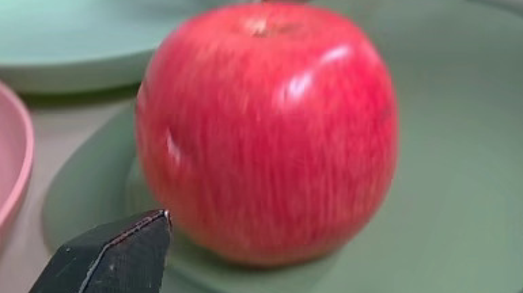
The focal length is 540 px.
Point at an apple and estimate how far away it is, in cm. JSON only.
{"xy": [266, 105], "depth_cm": 12.9}
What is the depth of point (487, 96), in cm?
25.3
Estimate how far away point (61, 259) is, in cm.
7.5
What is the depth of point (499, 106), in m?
0.25
